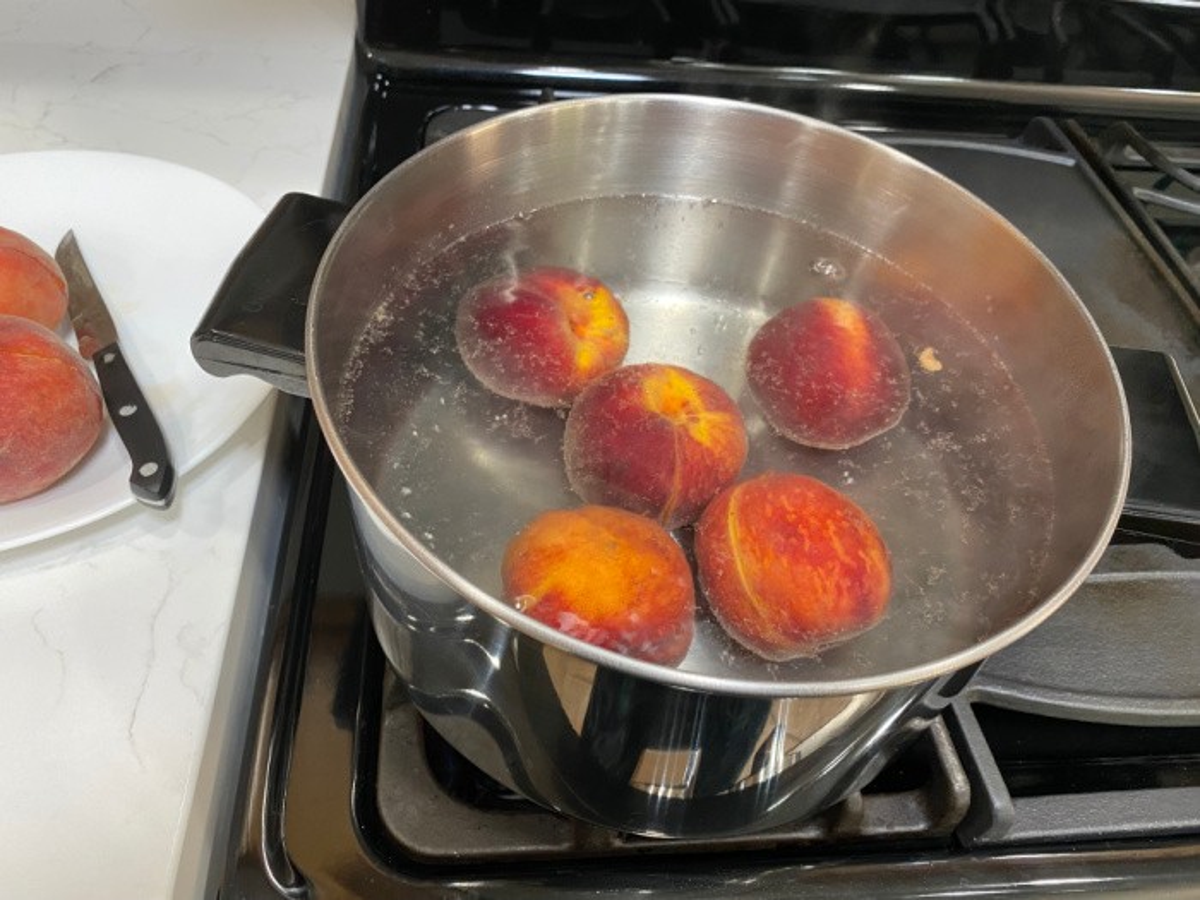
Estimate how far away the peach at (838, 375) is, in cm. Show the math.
Opposite edges: (746, 374), (911, 374)
Physical span ≈ 8.5 cm
Span in the image = 911 − 746 = 165 px
Focal length ≈ 980 px
Distance from the camera = focal length × physical span ÷ span in the image = 980 × 8.5 ÷ 165 = 50.5 cm
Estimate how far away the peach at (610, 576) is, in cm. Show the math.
Opposite edges: (502, 583), (694, 584)
Physical span ≈ 7.5 cm
Span in the image = √((694 − 502)² + (584 − 583)²) = 192 px
Distance from the camera = focal length × physical span ÷ span in the image = 980 × 7.5 ÷ 192 = 38.3 cm
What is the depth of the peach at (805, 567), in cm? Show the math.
Opposite edges: (695, 567), (891, 567)
Physical span ≈ 8.2 cm
Span in the image = 891 − 695 = 196 px
Distance from the camera = focal length × physical span ÷ span in the image = 980 × 8.2 ÷ 196 = 41.0 cm
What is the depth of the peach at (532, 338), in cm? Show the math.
Opposite edges: (455, 337), (630, 337)
Physical span ≈ 9.2 cm
Span in the image = 630 − 455 = 175 px
Distance from the camera = focal length × physical span ÷ span in the image = 980 × 9.2 ÷ 175 = 51.5 cm
